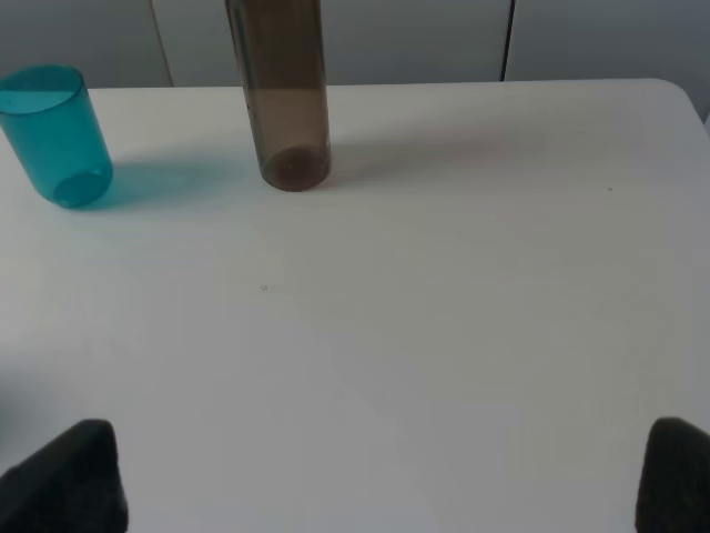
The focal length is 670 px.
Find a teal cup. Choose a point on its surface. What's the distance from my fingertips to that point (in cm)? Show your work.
Where the fingertips would meet: pixel (371, 436), depth ≈ 12.0 cm
Teal cup: pixel (53, 133), depth ≈ 50.3 cm
Forward = object depth - fingertip depth = 50.3 - 12.0 = 38.3 cm
Right of the fingertips ≈ -22.6 cm
Down from the fingertips ≈ -12.9 cm
Straight-line distance = √(forward² + right² + down²) = √(38.3² + (-22.6)² + (-12.9)²) = 46.3 cm
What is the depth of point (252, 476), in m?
0.391
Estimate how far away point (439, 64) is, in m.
0.815
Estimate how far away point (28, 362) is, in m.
0.449
